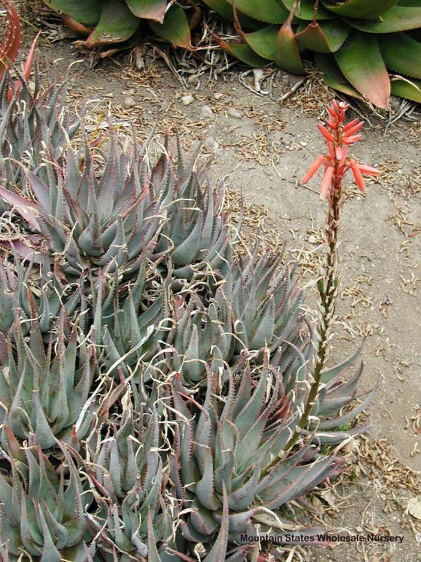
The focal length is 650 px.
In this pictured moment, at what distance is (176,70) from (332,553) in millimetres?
2768

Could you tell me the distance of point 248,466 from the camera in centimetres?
186

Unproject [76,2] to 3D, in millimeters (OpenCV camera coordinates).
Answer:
(-767, -1598, 3748)

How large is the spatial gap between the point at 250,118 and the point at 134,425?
227 centimetres

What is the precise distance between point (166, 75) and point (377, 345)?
2.05 meters

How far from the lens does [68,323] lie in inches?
77.5

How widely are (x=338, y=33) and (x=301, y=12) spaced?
0.25 meters

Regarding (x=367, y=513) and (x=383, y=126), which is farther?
(x=383, y=126)

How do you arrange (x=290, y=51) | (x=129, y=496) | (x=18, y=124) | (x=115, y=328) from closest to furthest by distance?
(x=129, y=496)
(x=115, y=328)
(x=18, y=124)
(x=290, y=51)

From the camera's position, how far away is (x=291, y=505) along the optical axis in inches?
83.3

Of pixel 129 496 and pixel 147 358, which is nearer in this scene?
pixel 129 496

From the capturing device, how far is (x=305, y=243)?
3.10 metres

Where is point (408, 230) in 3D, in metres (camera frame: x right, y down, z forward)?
(0.97, -0.25, 3.21)

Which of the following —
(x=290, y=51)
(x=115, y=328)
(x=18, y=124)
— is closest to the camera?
(x=115, y=328)

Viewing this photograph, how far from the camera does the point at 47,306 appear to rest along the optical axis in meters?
1.98

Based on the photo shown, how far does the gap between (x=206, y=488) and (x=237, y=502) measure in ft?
0.34

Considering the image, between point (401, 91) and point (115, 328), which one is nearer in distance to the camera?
point (115, 328)

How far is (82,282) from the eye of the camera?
6.73 ft

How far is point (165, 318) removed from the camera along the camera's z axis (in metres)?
2.03

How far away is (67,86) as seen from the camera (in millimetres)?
3674

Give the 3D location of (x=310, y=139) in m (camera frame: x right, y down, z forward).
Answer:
(0.54, -0.77, 3.58)

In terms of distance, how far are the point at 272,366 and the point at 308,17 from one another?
229 centimetres

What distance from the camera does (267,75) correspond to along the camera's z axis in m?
3.80
